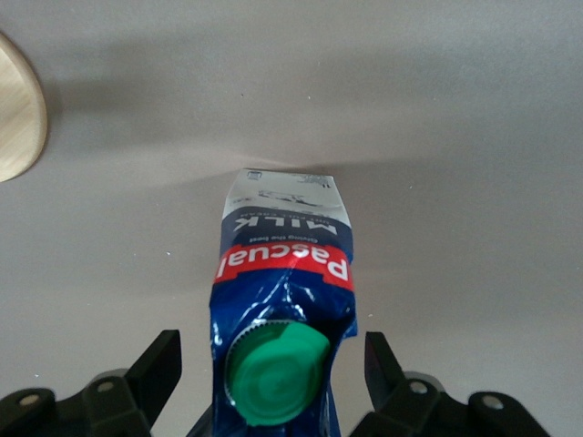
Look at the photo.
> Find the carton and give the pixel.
(283, 247)
